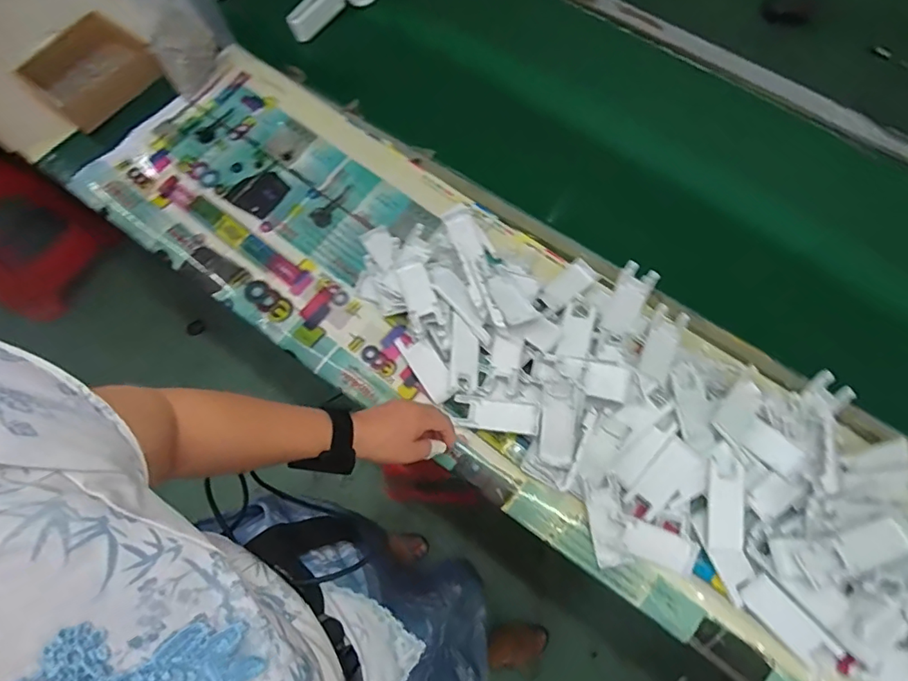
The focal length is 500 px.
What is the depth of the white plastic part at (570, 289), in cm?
67.5
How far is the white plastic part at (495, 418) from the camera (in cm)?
60.8
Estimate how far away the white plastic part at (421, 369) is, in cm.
63.7
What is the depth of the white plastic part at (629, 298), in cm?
64.8
